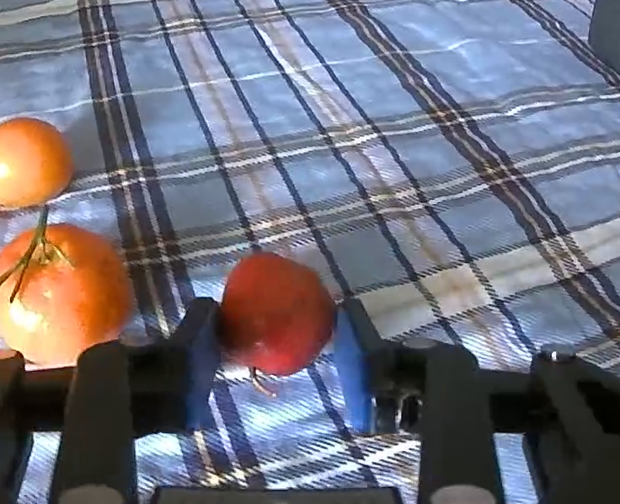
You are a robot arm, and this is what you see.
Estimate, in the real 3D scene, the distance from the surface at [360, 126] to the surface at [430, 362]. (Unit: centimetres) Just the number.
15
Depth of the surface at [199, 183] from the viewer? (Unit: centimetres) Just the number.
21
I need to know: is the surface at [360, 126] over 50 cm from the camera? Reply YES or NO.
NO
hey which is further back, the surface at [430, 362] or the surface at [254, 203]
surface at [254, 203]
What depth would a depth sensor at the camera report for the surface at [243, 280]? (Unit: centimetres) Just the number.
15
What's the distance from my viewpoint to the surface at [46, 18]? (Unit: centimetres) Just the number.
28
